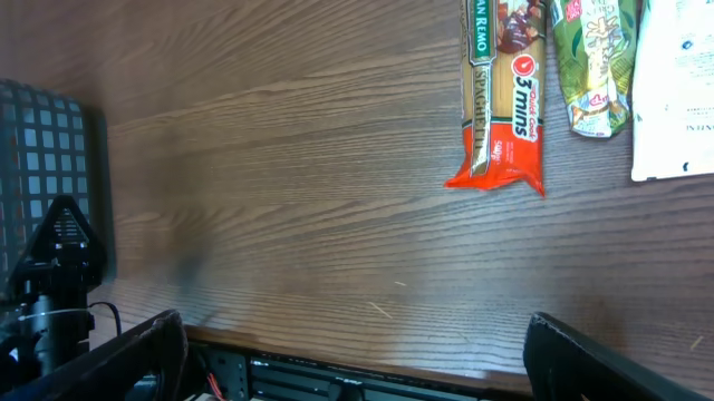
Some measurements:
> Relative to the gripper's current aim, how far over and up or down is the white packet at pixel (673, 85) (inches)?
right 9.5 inches and up 1.5 inches
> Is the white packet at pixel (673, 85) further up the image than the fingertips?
yes
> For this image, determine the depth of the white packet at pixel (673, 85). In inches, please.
about 10.7 inches
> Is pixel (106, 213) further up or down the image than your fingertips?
up
